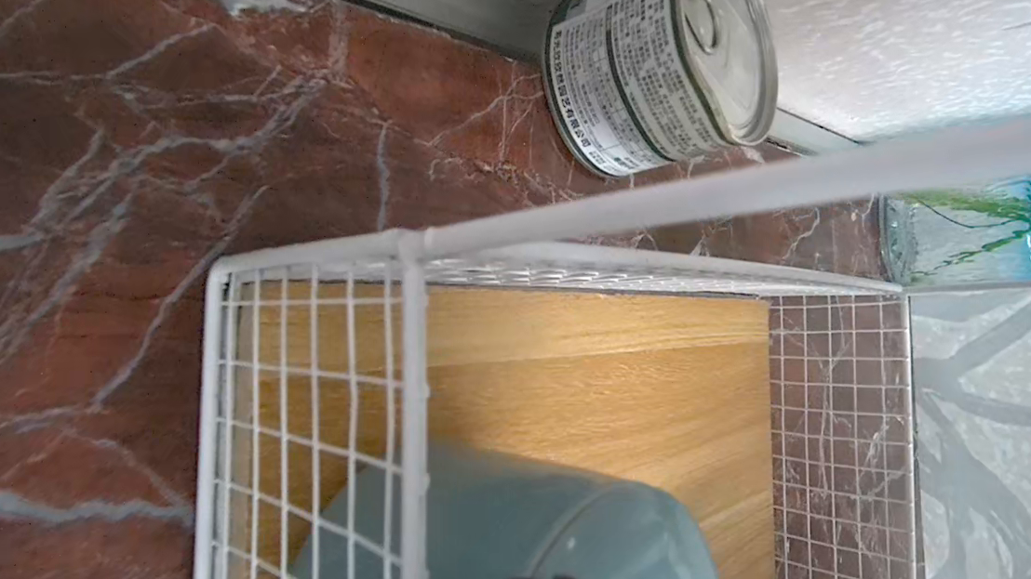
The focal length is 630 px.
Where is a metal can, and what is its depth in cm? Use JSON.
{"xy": [661, 56], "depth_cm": 20.9}
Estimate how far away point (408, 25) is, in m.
0.200
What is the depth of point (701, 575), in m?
0.126
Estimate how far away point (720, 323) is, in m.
0.315
